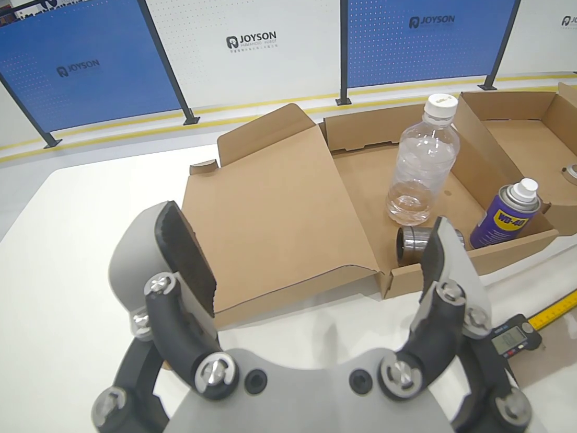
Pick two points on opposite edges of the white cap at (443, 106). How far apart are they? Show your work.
True size ≈ 3.1 cm
Opposite edges: (424, 106), (457, 106)
Apparent size = 457 - 424 = 33 px
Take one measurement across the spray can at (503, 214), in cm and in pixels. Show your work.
True size ≈ 4.2 cm
Opposite edges: (491, 203), (520, 229)
Apparent size = √((520 - 491)² + (229 - 203)²) = 39 px
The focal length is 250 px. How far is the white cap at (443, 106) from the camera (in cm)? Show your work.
Distance = focal length · true size / apparent size = 250 · 3.1 / 33 = 23.5 cm
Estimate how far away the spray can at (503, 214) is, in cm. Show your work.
Distance = focal length · true size / apparent size = 250 · 4.2 / 39 = 26.9 cm
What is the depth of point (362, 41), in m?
2.00
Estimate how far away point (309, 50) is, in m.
2.02
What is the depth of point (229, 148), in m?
0.47
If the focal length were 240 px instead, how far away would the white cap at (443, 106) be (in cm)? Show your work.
Distance = focal length · true size / apparent size = 240 · 3.1 / 33 = 22.5 cm
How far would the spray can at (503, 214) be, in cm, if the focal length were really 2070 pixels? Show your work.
Distance = focal length · true size / apparent size = 2070 · 4.2 / 39 = 222.9 cm
